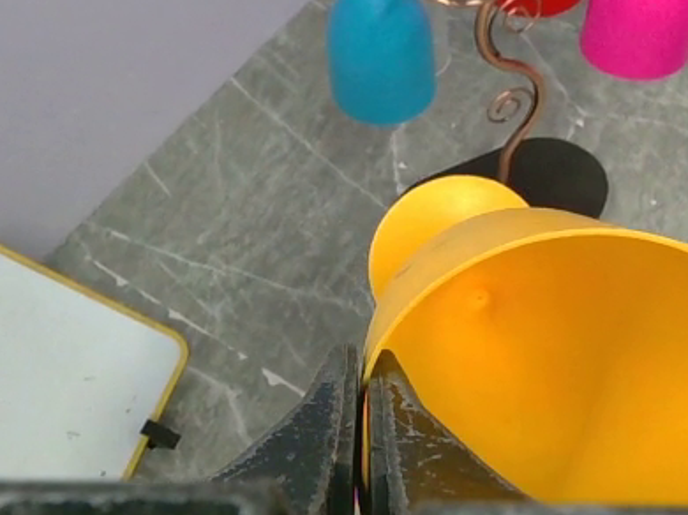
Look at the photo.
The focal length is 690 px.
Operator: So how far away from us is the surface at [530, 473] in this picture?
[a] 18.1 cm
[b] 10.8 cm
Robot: a
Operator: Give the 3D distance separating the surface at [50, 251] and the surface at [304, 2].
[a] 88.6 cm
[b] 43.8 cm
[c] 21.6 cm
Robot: b
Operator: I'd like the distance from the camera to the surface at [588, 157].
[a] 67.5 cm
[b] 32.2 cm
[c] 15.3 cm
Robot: a
